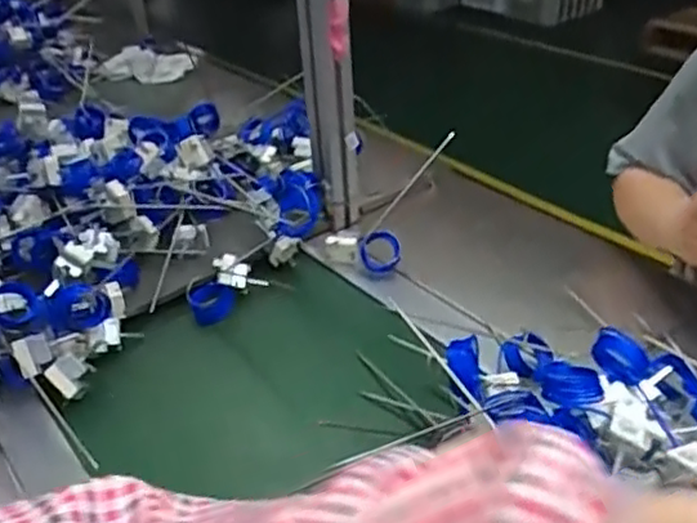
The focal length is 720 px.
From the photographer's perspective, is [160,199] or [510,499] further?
[160,199]

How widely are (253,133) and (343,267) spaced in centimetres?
29.7

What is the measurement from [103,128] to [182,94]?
0.382 metres

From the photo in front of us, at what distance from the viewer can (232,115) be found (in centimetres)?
113.3

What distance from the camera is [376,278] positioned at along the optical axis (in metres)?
0.811

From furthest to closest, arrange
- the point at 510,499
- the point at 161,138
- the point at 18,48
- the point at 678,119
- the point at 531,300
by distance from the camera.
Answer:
1. the point at 18,48
2. the point at 161,138
3. the point at 531,300
4. the point at 678,119
5. the point at 510,499

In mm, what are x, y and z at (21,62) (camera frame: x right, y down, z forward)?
(-583, -355, 1292)

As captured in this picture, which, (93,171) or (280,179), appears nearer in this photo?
(93,171)

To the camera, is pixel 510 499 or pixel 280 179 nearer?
pixel 510 499

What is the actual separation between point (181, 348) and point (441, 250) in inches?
12.42

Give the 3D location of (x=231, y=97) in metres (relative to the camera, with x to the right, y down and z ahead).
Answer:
(-0.180, -0.253, 1.114)

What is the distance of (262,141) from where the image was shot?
41.02 inches

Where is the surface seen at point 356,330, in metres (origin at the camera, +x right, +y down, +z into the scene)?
(0.008, 0.074, 0.776)

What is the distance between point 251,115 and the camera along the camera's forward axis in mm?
1043

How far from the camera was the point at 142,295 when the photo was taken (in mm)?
778

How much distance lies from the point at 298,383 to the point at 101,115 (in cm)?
40.5

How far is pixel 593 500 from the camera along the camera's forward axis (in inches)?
8.63

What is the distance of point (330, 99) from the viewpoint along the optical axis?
0.828m

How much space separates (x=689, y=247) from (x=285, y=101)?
22.70 inches

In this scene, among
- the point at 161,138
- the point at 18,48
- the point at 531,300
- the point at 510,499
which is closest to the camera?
the point at 510,499

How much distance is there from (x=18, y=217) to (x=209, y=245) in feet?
0.676

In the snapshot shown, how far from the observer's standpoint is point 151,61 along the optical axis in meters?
1.341

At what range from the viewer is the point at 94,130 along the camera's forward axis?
89.5 centimetres
